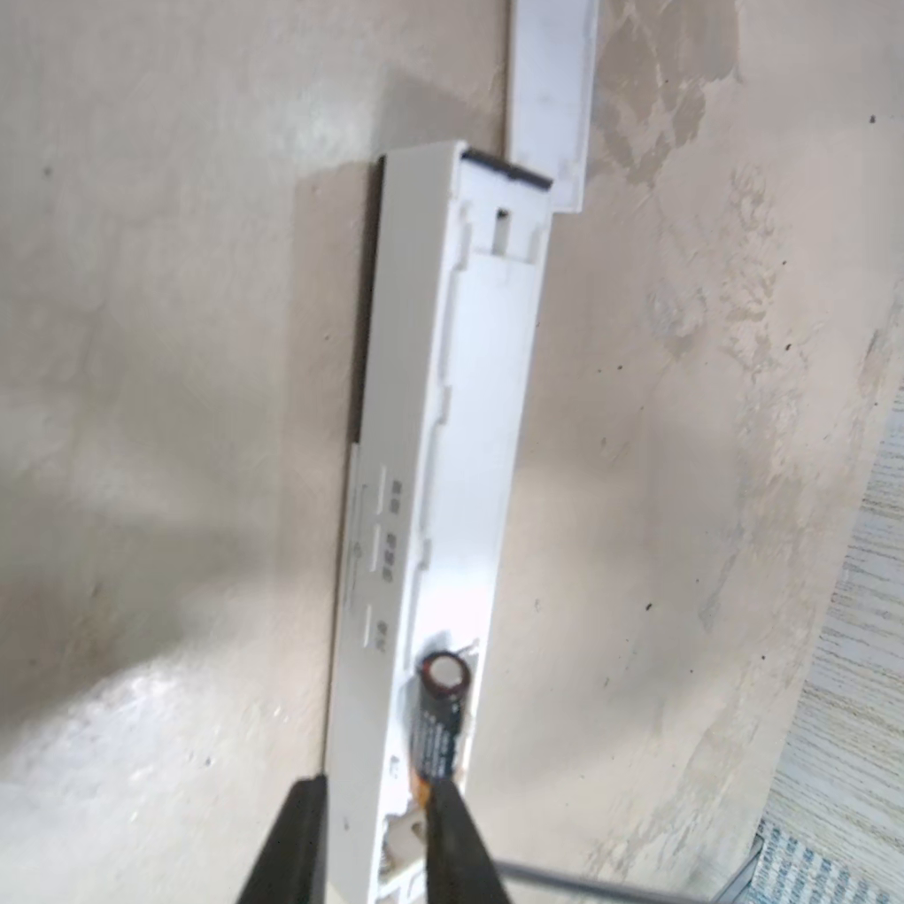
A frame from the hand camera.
Plotting raw top-origin pixel (x, y) centers on a standard y-up chart, which point sits nearer the chart's bottom, the opened remote control or the dark battery at (441,718)? The opened remote control
For a loop over y counting down from height-1 in top-left-origin pixel coordinates, which is reached first, the opened remote control or the dark battery at (441,718)? The dark battery
